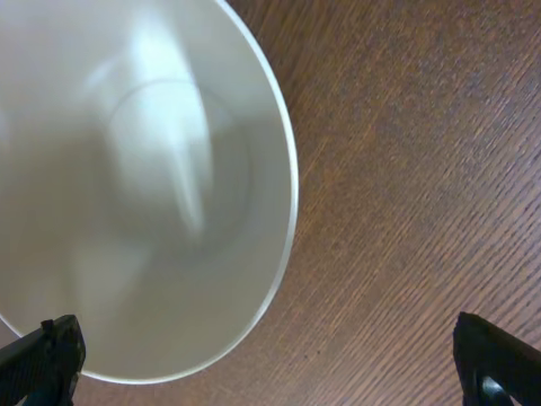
How far back from the lens is pixel <165, 215> (mm)? Tell me briefly.

The distance from the camera to pixel <165, 215> is 207 mm.

Tell me how far it is between pixel <72, 379> and pixel <212, 137>. Measure in mm. Tell me briefly.

Pixel <72, 379> and pixel <212, 137> sit about 129 mm from each other.

Check whether the distance from the camera to pixel <72, 379> exceeds 60 mm. Yes or no?

yes

Estimate the distance between the camera and pixel <477, 326>. Measure in mm. Tell me briefly.

The range from the camera to pixel <477, 326> is 86 mm.

Would you say pixel <212, 137> sits under 80 mm away from the camera? Yes or no?

no

What's the camera depth reading for pixel <299, 280> (mm)? Tell me briefly.

Looking through the camera, pixel <299, 280> is about 191 mm away.

Say the depth of pixel <33, 123>. Measure in mm. Use a full sentence.

Relative to the camera, pixel <33, 123> sits at a depth of 184 mm.

